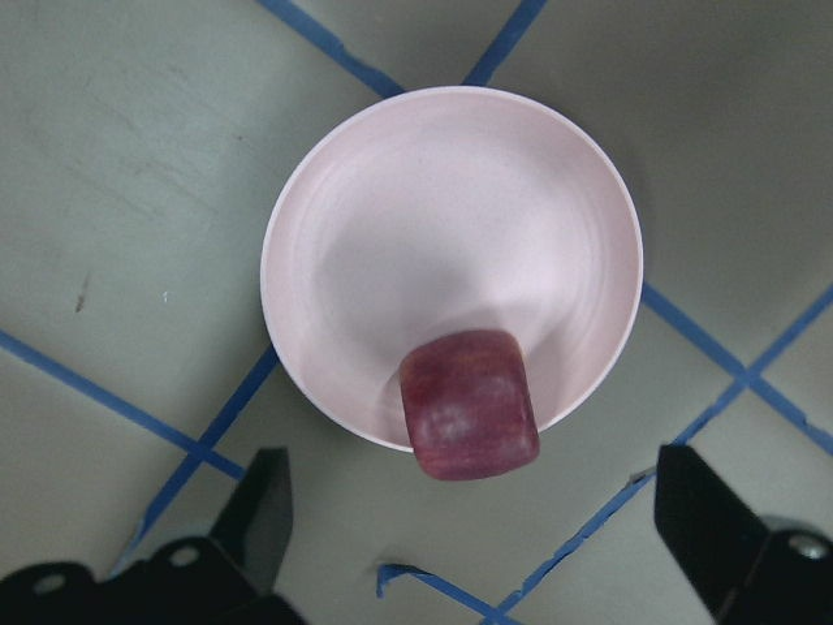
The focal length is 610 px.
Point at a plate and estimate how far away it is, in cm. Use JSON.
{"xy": [456, 208], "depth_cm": 32.2}
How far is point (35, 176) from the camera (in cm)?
31.0
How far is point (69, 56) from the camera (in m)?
0.290
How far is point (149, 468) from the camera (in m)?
0.377
